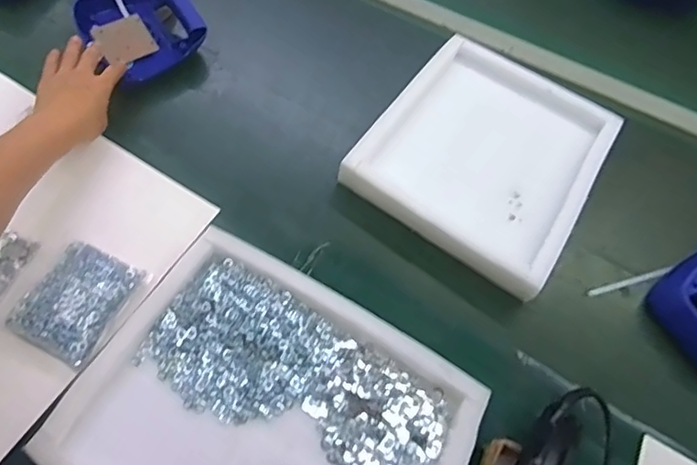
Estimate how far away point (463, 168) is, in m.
0.752
